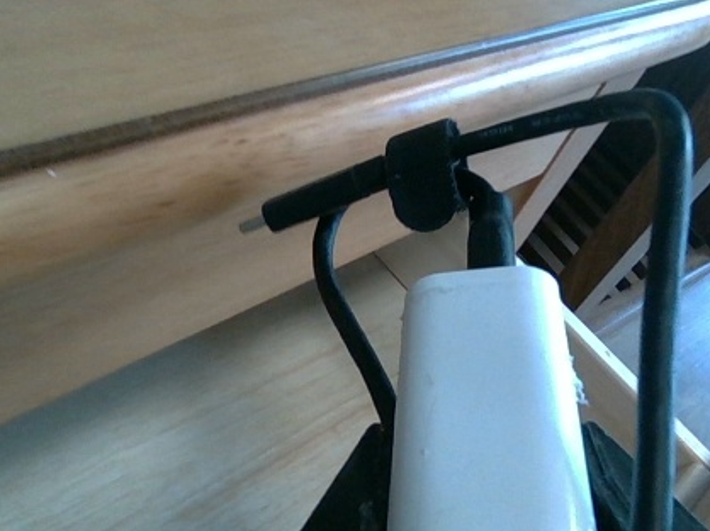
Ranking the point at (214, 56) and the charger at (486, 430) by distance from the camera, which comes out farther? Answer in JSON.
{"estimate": "point at (214, 56)"}
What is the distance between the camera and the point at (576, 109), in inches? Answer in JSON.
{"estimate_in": 3.6}
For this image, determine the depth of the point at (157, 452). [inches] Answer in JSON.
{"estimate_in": 11.2}
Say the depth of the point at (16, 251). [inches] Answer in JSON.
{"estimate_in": 4.1}
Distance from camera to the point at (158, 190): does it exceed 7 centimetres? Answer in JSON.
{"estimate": true}
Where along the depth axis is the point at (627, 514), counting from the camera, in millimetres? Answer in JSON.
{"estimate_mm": 68}
